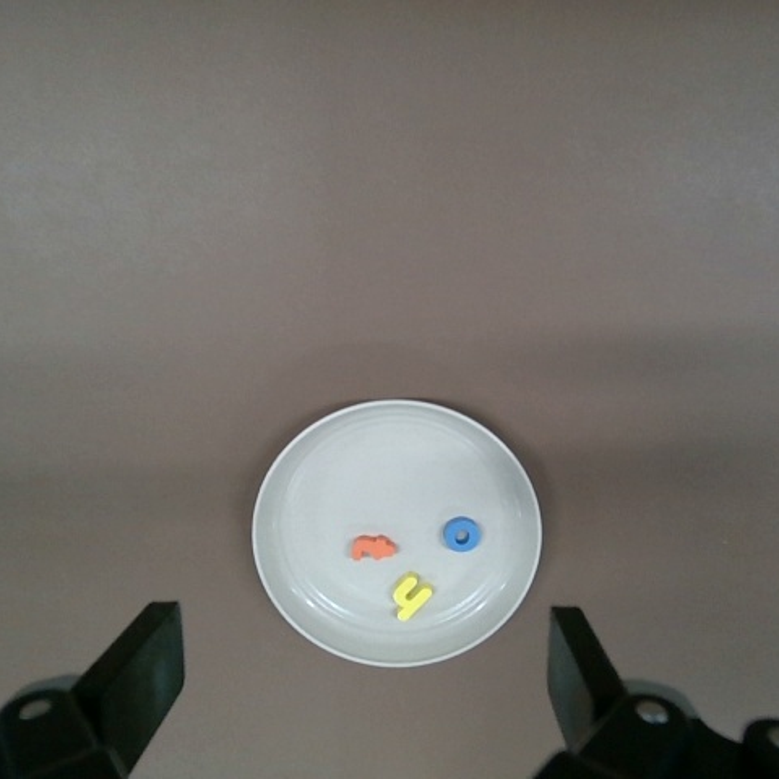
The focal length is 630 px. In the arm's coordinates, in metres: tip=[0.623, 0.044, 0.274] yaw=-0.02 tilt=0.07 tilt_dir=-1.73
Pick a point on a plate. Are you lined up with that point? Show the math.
Plate: at (393, 469)
Where the gripper would land: (397, 407)
Gap right in the image ≈ -0.003 m
Gap up in the image ≈ -0.046 m
Image right, in the arm's axes = (cos(yaw), sin(yaw)) = (cos(-0.02), sin(-0.02)) = (1.000, -0.020)
Image up, in the arm's axes = (-sin(yaw), cos(yaw)) = (0.020, 1.000)
Move = gap right × image right + gap up × image up = -0.003 × (1.000, -0.020) + (-0.046) × (0.020, 1.000) = (-0.004, -0.046) m
Goal = tip + move = (0.623, 0.044) + (-0.004, -0.046) = (0.619, -0.002) m
Length of the move = √((-0.004)² + (-0.046)²) = 0.046 m
Lined up (within 0.02 m)? 0.046 ≥ 0.02, so no
